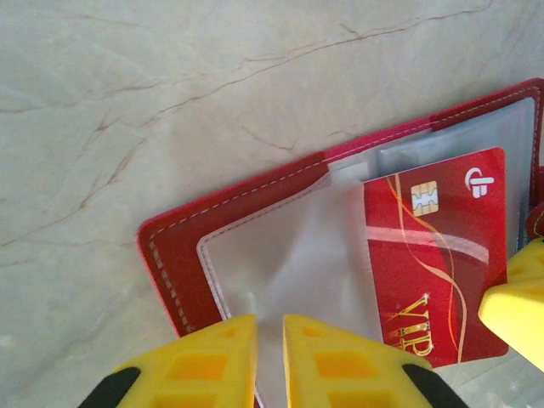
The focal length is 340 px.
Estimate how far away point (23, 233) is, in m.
0.07
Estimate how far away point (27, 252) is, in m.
0.07
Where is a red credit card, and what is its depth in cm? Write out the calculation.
Location: (434, 255)
Edge pixels: (372, 267), (506, 253)
Span in the image = √((506 − 372)² + (267 − 253)²) = 135 px
Actual span ≈ 4.8 cm
Distance from the camera = focal length × actual span / span in the image = 340 × 4.8 / 135 = 12.1 cm
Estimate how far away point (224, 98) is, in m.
0.09
